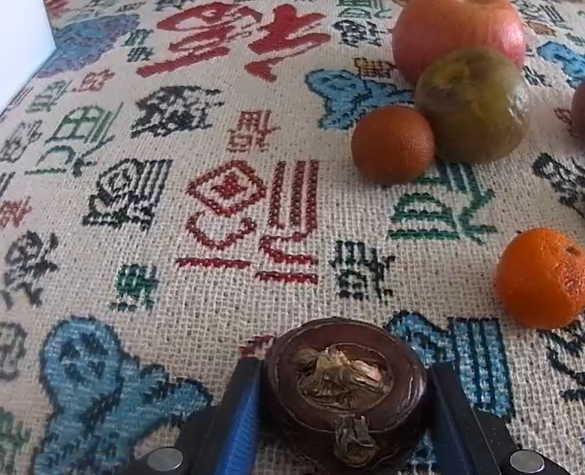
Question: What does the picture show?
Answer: A gripper is at a dark brown, round fruit-like item on a patterned cloth, with several other fruits nearby.

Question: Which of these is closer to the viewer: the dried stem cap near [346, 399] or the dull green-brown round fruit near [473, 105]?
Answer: the dried stem cap

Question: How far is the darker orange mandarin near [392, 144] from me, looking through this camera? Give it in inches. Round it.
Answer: 6 in

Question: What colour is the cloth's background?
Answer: The cloth's background is a beige or off-white colour.

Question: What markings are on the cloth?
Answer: Colourful Chinese-style characters

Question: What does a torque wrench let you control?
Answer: It lets you control how tightly a bolt or nut is turned.

